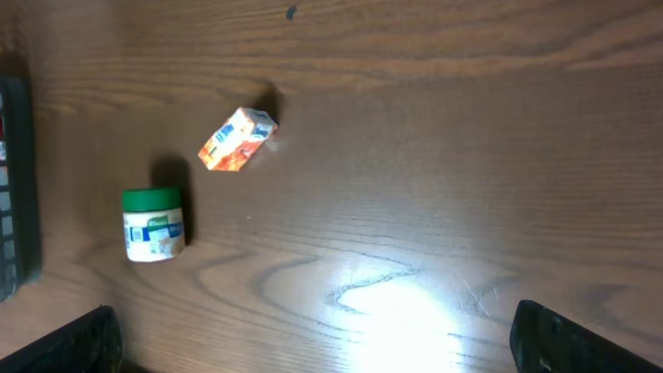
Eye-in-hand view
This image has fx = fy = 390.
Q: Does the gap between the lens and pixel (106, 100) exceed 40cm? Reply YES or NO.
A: YES
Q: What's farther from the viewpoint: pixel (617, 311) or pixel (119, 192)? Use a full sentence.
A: Looking at pixel (617, 311) and pixel (119, 192), the one further back is pixel (119, 192).
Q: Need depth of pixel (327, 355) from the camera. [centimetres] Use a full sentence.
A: The range from the camera to pixel (327, 355) is 43.1cm.
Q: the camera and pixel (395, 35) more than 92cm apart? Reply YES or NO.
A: NO
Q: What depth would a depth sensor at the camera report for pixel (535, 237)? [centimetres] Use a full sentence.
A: The depth of pixel (535, 237) is 35.2cm.
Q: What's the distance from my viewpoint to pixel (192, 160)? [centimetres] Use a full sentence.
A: Relative to the camera, pixel (192, 160) sits at a depth of 47.0cm.
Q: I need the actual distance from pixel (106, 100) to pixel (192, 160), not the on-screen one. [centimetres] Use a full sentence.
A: The Euclidean distance from pixel (106, 100) to pixel (192, 160) measures 16.3cm.
